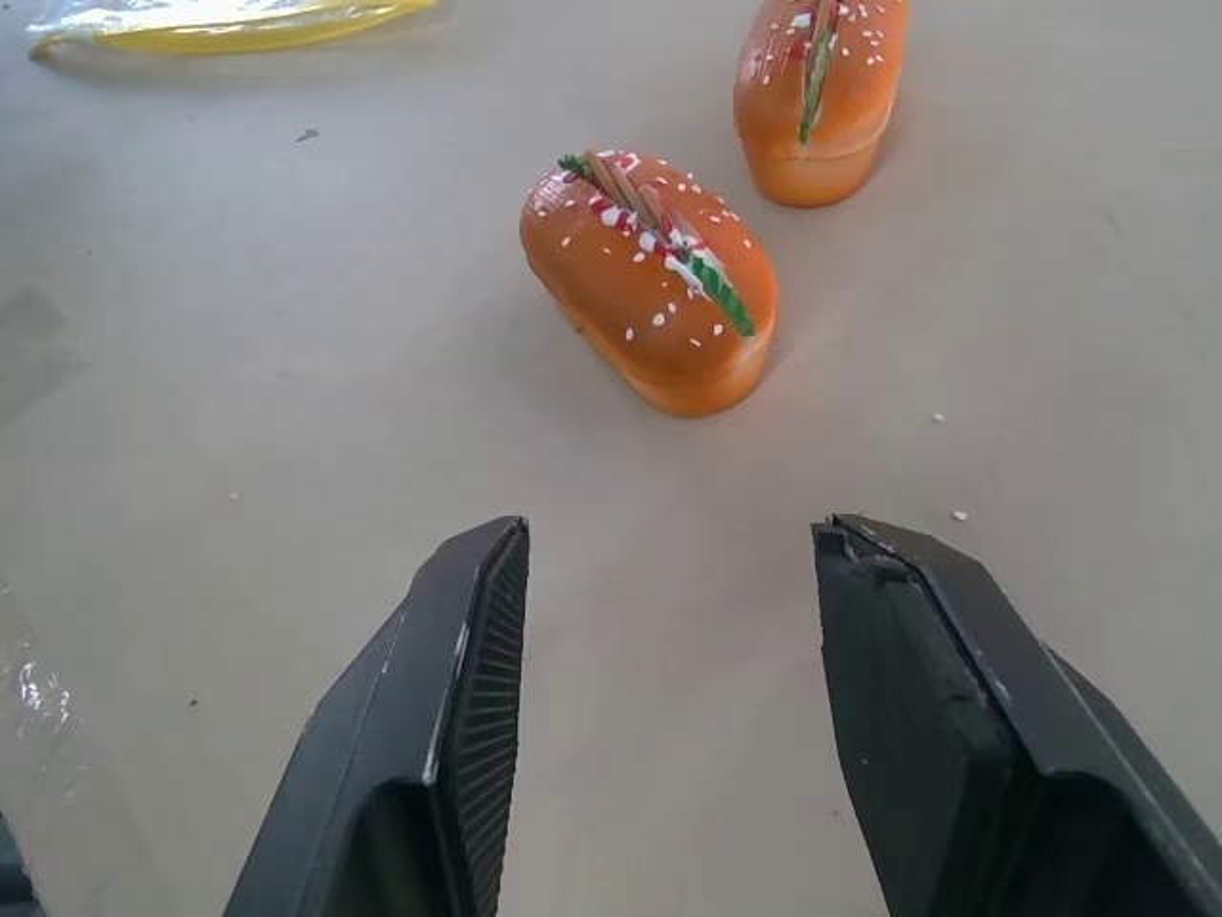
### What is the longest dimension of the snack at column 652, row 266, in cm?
About 8.4cm.

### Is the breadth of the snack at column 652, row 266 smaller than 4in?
Yes.

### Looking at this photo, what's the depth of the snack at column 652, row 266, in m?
About 0.192m.

